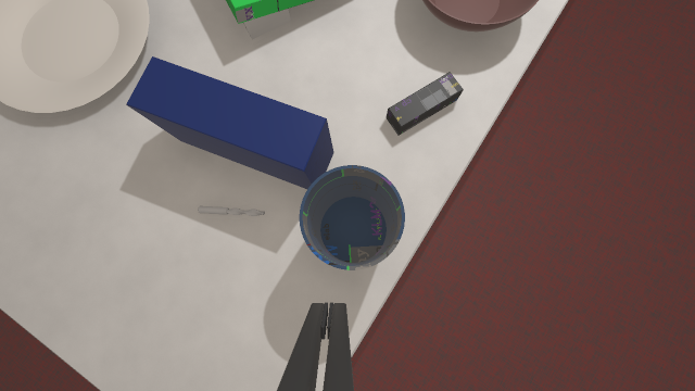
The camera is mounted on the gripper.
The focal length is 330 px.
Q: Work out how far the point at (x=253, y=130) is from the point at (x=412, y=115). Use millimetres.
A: 146
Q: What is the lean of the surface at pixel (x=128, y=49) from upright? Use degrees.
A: 75
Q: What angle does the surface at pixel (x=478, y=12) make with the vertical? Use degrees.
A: 90
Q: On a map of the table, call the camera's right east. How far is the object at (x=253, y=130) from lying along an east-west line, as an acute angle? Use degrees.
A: 21
